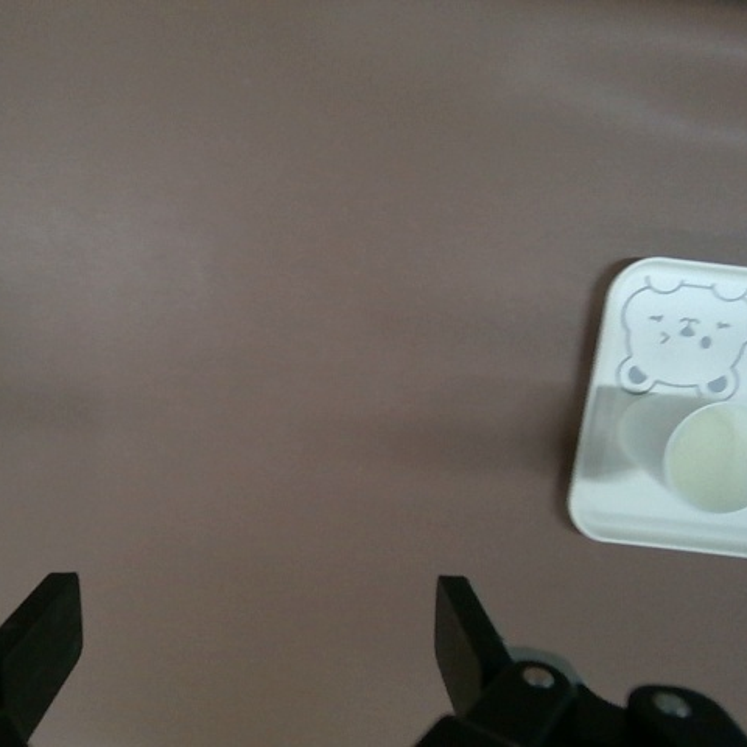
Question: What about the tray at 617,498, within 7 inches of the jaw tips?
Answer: no

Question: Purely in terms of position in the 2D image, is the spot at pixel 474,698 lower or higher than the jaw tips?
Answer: lower

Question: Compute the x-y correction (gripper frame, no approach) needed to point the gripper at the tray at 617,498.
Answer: 10.3 inches right / 2.3 inches down

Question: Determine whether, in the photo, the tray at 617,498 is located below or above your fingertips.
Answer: above

